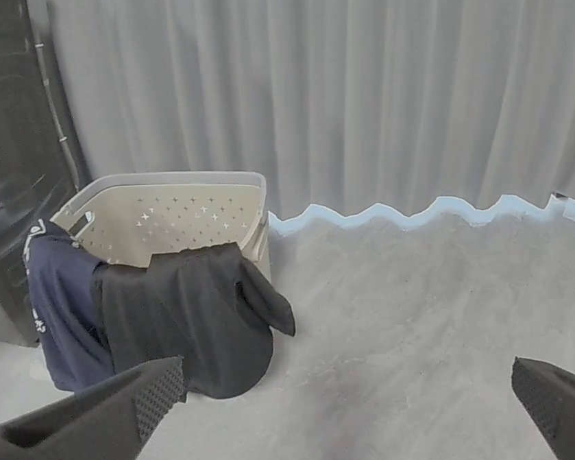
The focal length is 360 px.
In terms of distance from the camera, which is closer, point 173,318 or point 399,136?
point 173,318

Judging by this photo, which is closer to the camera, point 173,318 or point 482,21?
point 173,318

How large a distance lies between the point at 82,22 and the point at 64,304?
31.60 inches

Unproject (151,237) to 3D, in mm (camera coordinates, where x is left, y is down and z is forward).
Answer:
(305, 21, 792)

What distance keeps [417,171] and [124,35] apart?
2.961 feet

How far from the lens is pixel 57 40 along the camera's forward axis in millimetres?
841

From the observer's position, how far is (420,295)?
843mm

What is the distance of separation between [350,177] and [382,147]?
0.13m

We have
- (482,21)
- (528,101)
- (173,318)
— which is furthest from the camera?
(528,101)

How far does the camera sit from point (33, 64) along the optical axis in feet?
2.39

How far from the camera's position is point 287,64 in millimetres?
848

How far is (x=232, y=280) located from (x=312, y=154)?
2.074ft

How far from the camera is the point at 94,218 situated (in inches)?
27.37

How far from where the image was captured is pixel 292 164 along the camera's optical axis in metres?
1.01

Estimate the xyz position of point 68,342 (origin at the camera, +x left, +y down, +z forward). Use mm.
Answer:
(356, 187, 535)

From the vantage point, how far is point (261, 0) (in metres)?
0.77

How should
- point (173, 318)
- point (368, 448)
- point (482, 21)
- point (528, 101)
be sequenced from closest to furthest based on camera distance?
point (173, 318)
point (368, 448)
point (482, 21)
point (528, 101)

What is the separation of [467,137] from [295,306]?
685 millimetres

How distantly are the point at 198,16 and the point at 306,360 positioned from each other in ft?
2.73

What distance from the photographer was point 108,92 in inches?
39.11

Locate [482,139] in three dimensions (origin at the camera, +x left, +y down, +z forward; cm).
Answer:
(-57.3, -25.9, 93.1)

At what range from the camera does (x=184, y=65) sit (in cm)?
93.3
